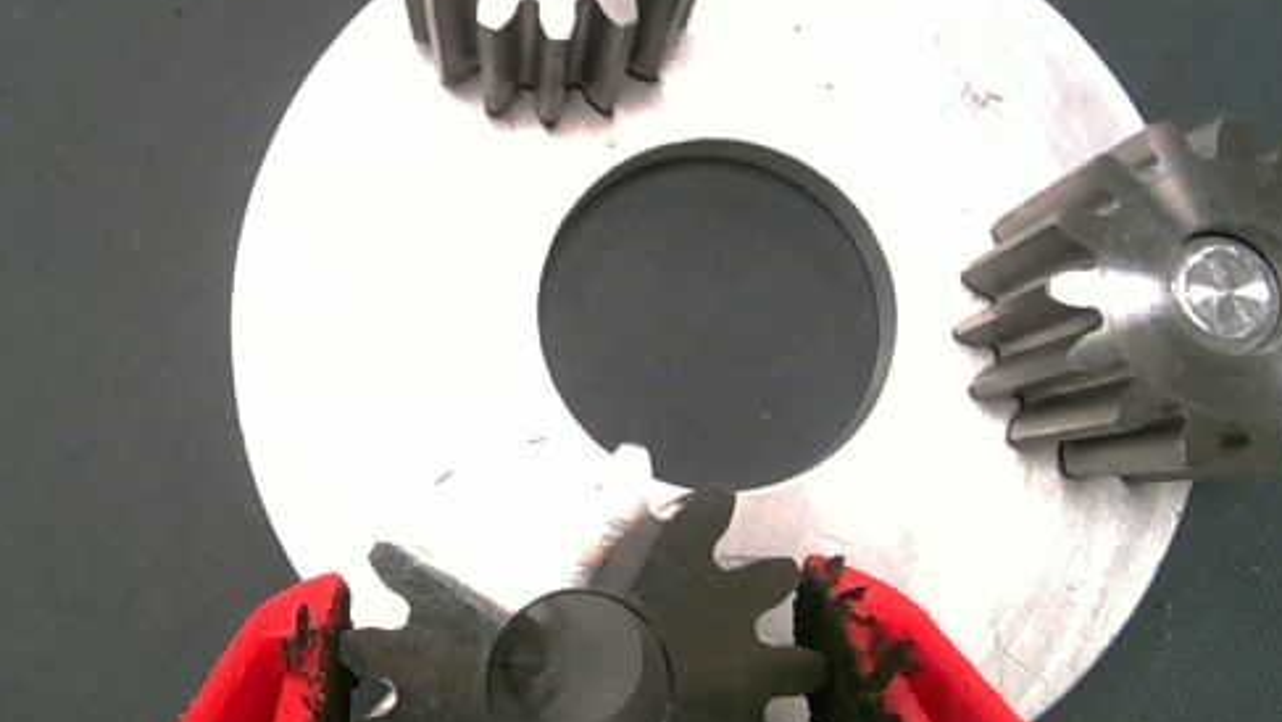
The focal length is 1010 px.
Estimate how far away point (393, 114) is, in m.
0.150
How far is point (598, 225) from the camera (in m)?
0.153
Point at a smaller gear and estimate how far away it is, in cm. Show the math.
Pixel: (1151, 288)
Endpoints: (1138, 135), (1138, 478)
Span in pixels = 478 - 135 = 343 px
Actual span ≈ 4.2 cm
Depth = focal length × actual span / span in pixels = 1010 × 4.2 / 343 = 12.4 cm
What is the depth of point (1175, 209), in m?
0.119
